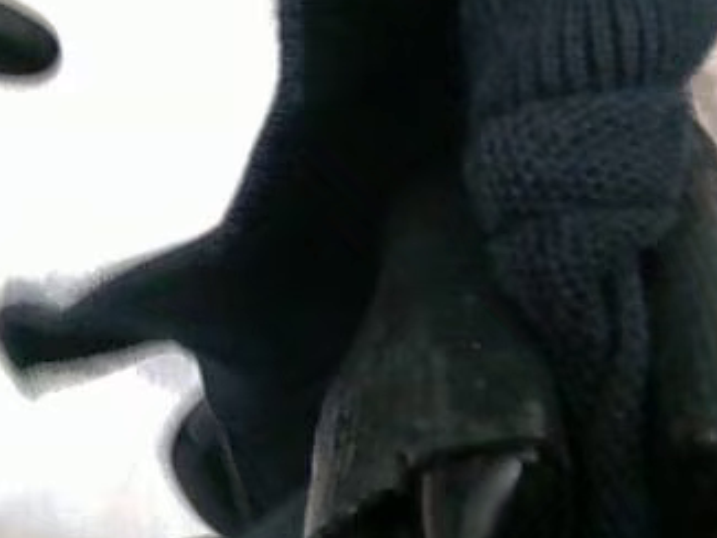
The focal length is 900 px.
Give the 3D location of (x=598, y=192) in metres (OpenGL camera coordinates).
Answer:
(0.015, 0.005, -0.055)

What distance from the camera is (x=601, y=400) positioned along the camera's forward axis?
0.055m

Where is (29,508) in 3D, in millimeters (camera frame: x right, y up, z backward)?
(-277, -202, -804)

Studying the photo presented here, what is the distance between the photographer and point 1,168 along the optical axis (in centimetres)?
94.3

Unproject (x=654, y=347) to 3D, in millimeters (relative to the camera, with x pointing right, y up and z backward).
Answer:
(19, -5, -55)

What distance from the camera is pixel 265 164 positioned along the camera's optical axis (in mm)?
87

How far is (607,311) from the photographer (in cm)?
5.5

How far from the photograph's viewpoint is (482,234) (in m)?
0.061

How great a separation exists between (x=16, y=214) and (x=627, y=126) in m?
0.940

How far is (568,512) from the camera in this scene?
5.7cm

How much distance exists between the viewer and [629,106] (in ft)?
0.182

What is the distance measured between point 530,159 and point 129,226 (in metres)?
0.914

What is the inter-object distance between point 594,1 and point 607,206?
1.3cm

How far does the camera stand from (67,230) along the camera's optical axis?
3.034 feet

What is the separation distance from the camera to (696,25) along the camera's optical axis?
0.188 ft
